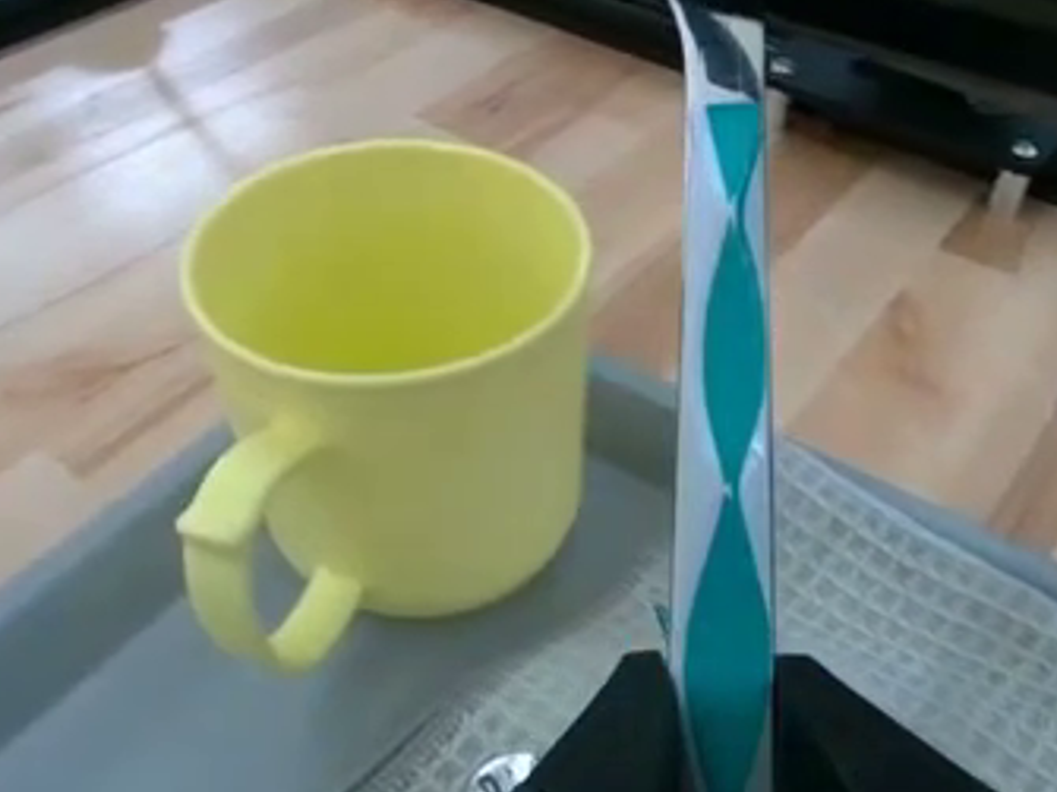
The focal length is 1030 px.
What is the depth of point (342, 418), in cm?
19.3
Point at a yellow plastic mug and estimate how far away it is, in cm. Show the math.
Location: (389, 257)
Edge pixels: (378, 609), (389, 139)
Size in the image = √((389 - 378)² + (609 - 139)²) = 470 px
Physical size ≈ 10.8 cm
Distance = focal length · physical size / size in the image = 1030 · 10.8 / 470 = 23.7 cm
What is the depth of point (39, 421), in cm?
31.0
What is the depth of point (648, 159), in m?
0.429
